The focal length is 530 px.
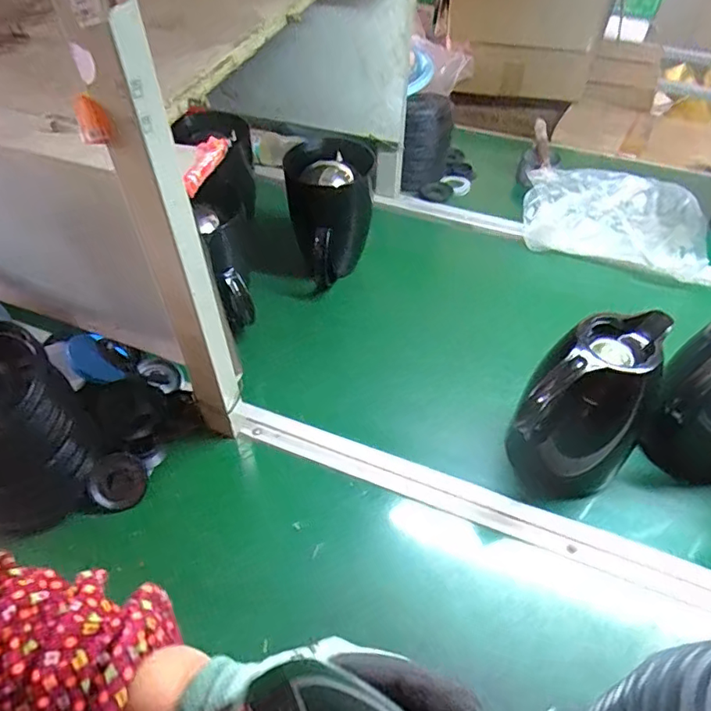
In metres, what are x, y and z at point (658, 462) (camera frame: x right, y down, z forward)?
(0.349, 0.124, 0.611)

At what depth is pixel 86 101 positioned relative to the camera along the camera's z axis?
37.8 centimetres

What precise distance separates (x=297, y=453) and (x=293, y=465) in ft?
0.06

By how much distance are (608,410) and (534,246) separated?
455 millimetres

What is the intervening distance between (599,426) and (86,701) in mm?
500

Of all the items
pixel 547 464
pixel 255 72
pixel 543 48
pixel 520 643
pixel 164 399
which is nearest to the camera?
pixel 520 643

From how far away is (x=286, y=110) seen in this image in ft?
3.03

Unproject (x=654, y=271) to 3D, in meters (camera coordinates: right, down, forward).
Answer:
(0.481, -0.135, 0.852)

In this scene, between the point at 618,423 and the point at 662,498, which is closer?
the point at 618,423

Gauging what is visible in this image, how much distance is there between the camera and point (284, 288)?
0.81 meters

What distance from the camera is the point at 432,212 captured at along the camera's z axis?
100.1 centimetres

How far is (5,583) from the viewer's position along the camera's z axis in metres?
0.34

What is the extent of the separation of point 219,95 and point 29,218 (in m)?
0.40

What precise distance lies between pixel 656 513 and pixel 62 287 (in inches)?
30.45

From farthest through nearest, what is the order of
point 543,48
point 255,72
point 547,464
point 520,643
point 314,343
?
point 543,48 → point 255,72 → point 314,343 → point 547,464 → point 520,643

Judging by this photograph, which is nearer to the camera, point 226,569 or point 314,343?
point 226,569

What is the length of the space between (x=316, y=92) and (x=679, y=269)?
658 millimetres

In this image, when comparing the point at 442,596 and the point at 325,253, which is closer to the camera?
the point at 442,596

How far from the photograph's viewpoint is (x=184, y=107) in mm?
559

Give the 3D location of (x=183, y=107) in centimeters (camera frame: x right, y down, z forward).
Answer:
(-18.0, -26.0, 55.5)

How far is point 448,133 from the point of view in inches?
40.73

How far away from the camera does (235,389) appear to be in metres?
0.62

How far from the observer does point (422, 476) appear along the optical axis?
24.68 inches
